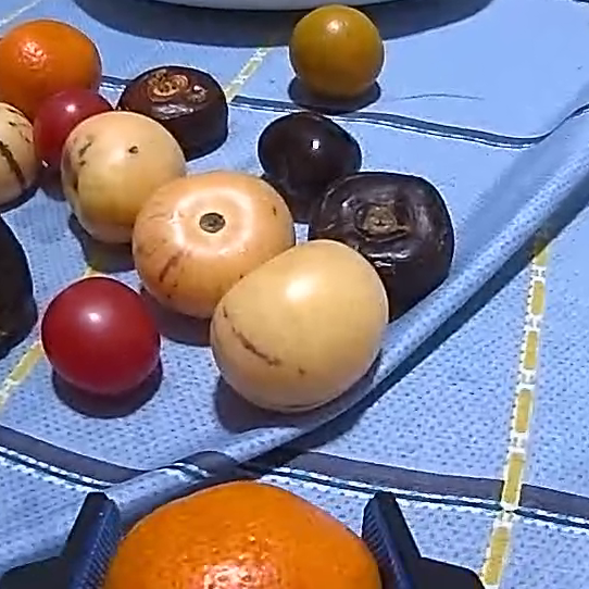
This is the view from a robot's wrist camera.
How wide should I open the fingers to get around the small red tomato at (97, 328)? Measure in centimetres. 3.2
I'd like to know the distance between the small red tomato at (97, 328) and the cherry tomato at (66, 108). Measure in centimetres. 9.5
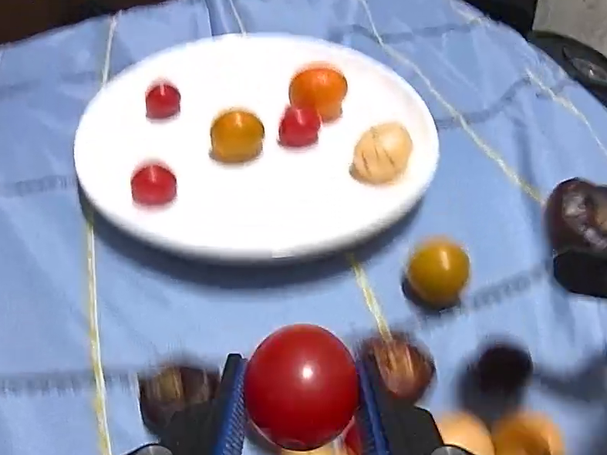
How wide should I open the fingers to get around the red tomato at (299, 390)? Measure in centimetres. 2.6
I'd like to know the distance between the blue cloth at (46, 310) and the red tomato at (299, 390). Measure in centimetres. 21.0
